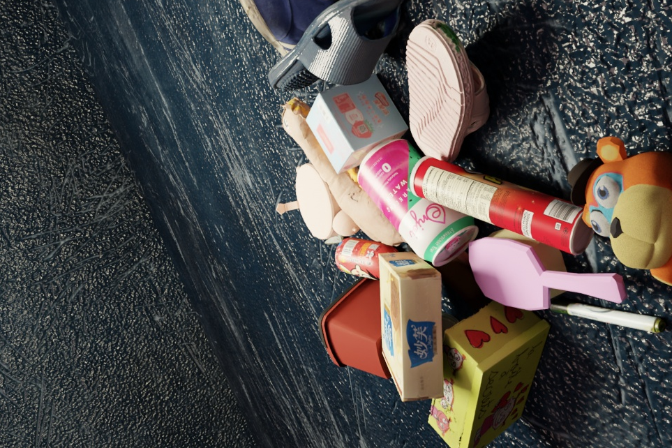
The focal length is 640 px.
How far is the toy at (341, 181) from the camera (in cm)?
93.6
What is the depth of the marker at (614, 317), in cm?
69.5
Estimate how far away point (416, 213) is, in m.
0.791
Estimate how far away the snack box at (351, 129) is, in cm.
87.5
